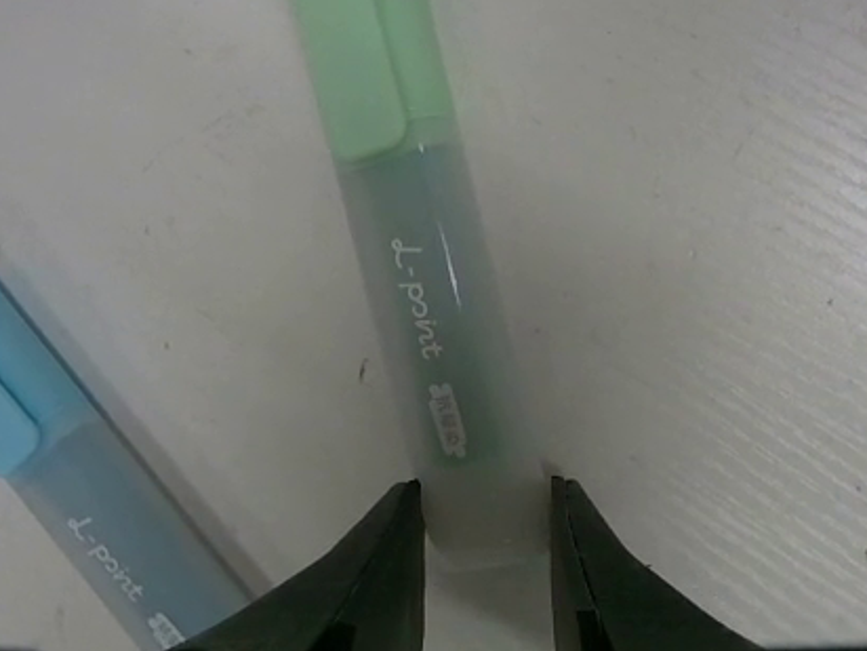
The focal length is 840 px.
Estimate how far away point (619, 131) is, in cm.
14.4
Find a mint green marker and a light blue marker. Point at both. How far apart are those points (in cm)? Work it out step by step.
Mint green marker: pixel (411, 281), depth: about 14.5 cm
Light blue marker: pixel (53, 458), depth: about 16.5 cm
Offset across the image: about 8.1 cm
Depth offset = 16.5 - 14.5 = 2.0 cm
Straight-line distance = sqrt(offset across the image^2 + depth offset^2) = sqrt(8.1^2 + 2.0^2) = 8.3 cm
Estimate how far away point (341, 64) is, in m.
0.145
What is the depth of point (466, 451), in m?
0.147
